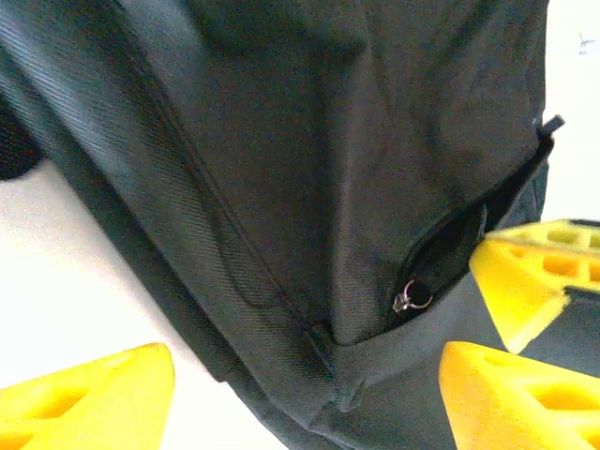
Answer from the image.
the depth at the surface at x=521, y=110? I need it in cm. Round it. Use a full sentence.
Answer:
The distance between the lens and the surface at x=521, y=110 is 21 cm.
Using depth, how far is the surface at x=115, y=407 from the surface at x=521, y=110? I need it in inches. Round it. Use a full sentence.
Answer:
Measured in 3D, the distance from the surface at x=115, y=407 to the surface at x=521, y=110 is 9 in.
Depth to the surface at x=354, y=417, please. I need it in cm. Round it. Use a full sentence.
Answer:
The range from the camera to the surface at x=354, y=417 is 20 cm.
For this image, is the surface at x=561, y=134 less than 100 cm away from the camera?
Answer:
Yes
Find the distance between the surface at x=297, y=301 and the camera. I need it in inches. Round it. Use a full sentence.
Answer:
Looking through the camera, the surface at x=297, y=301 is about 6 in away.
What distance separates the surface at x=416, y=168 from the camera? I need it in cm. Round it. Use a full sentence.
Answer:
From the viewpoint of this photo, the surface at x=416, y=168 is 18 cm away.
